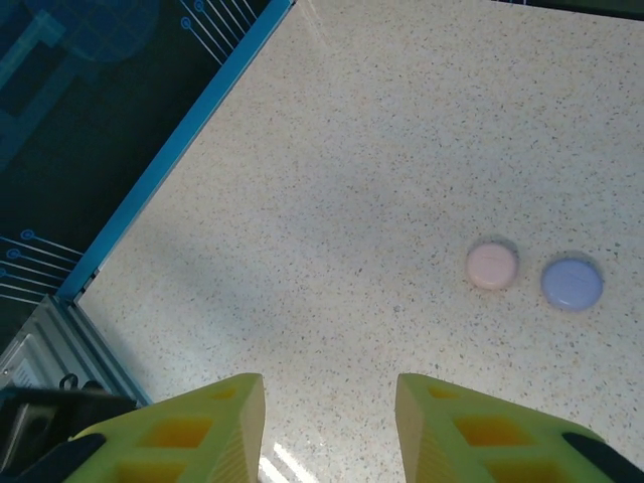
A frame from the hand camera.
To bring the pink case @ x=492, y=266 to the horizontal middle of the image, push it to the left.
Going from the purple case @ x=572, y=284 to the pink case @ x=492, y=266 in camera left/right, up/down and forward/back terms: 0.059 m left, 0.015 m up and 0.033 m forward.
